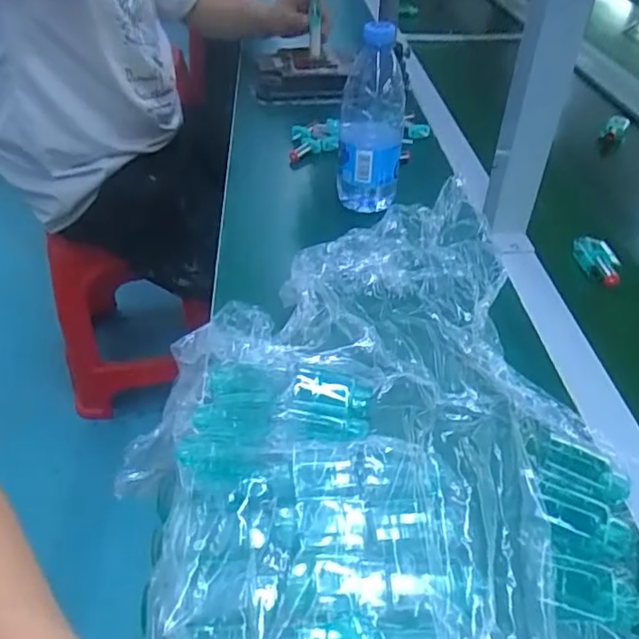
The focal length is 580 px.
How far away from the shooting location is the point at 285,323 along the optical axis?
0.48 meters

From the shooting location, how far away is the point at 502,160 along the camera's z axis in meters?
0.63

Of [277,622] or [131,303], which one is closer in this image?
[277,622]

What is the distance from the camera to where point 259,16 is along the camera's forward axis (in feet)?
3.19

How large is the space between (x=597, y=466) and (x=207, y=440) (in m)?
0.28

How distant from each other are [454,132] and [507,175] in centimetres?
67.5

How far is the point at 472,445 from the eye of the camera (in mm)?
414

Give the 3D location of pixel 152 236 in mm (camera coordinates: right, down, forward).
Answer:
(-295, -146, 1029)

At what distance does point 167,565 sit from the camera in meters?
0.34

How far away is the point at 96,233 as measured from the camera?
1.04m

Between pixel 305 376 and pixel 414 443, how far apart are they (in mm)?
106

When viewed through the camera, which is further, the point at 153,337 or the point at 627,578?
the point at 153,337

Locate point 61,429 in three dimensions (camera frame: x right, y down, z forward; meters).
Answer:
(-0.644, 0.274, 1.456)

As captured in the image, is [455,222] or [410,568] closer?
[410,568]

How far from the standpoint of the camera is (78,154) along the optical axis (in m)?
0.97

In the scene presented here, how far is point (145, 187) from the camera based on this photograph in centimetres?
101.9

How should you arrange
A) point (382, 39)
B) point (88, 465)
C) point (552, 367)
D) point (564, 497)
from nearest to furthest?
1. point (564, 497)
2. point (552, 367)
3. point (382, 39)
4. point (88, 465)

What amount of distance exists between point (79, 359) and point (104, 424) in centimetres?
17.6

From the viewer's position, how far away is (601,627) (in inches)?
12.87

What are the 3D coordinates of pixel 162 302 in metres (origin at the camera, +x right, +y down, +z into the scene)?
(-0.444, -0.049, 1.653)

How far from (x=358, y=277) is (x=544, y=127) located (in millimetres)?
248

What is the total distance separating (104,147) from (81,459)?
0.83 m

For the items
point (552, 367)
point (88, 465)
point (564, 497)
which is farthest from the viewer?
point (88, 465)
